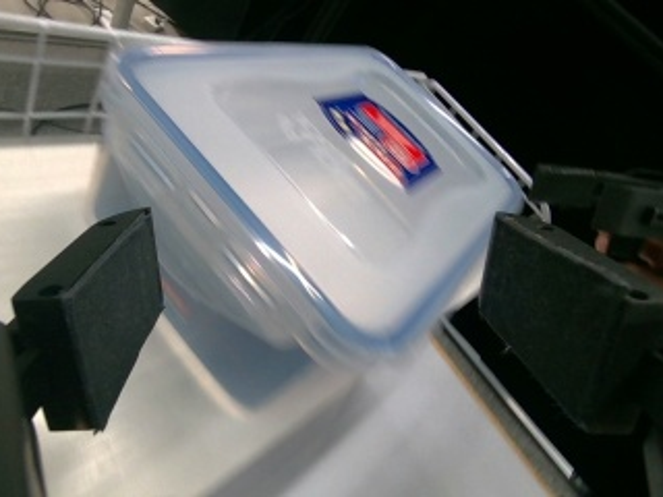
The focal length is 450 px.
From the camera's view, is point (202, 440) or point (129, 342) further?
point (202, 440)

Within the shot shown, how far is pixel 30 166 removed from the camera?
0.392 meters

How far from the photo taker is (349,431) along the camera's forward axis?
429mm

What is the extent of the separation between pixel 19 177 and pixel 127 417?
23.9 centimetres

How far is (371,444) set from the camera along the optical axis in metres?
0.437

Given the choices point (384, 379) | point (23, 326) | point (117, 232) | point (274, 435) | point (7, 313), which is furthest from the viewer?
point (384, 379)

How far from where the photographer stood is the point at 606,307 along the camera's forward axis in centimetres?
8.0

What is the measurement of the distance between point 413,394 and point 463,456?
0.082 metres

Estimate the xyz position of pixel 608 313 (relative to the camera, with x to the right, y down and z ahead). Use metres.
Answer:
(0.046, 0.011, 0.079)

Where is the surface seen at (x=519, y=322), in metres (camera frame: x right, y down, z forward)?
(0.040, 0.016, 0.101)

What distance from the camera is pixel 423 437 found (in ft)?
1.585

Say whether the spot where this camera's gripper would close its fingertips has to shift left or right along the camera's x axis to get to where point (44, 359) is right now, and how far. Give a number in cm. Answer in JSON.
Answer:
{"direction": "left", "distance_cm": 4.2}

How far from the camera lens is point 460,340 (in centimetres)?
62.8

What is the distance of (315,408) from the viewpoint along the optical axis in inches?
16.53

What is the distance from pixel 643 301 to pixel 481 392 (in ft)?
1.841

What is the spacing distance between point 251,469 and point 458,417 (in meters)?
0.281

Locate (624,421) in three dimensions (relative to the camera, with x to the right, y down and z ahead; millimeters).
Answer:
(52, 31, 84)

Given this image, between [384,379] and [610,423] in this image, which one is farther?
[384,379]

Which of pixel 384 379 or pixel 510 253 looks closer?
pixel 510 253

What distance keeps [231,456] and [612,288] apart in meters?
0.326

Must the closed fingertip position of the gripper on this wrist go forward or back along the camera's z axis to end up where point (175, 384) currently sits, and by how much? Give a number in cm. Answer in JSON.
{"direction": "forward", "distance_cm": 23.6}

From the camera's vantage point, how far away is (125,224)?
9.2 cm

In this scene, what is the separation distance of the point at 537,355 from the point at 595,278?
0.071 feet

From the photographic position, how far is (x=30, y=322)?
0.067 metres

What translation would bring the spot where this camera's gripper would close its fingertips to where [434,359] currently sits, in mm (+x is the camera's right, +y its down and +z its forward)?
(131, 142, 464)

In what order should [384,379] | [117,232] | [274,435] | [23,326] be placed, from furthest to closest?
[384,379] > [274,435] > [117,232] > [23,326]

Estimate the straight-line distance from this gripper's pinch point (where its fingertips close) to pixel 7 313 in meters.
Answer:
0.309
